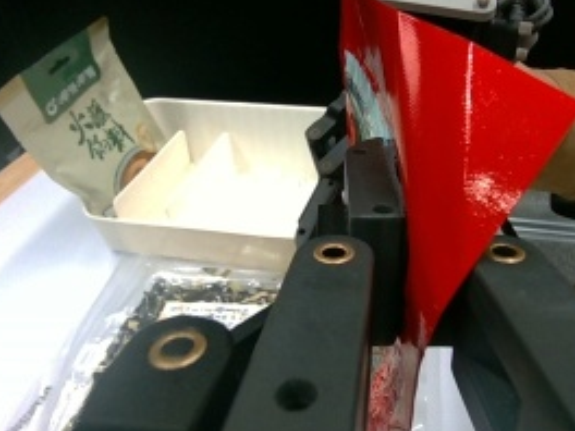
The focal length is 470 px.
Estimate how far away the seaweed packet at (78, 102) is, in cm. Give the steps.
Physical span ≈ 12.2 cm
Opposite edges: (46, 57), (132, 177)
Apparent span = sqrt((132 - 46)^2 + (177 - 57)^2) = 148 px
Depth = focal length * physical span / apparent span = 470 * 12.2 / 148 = 38.7 cm
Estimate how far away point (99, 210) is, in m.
0.404
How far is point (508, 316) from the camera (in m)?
0.064
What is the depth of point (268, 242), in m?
0.377
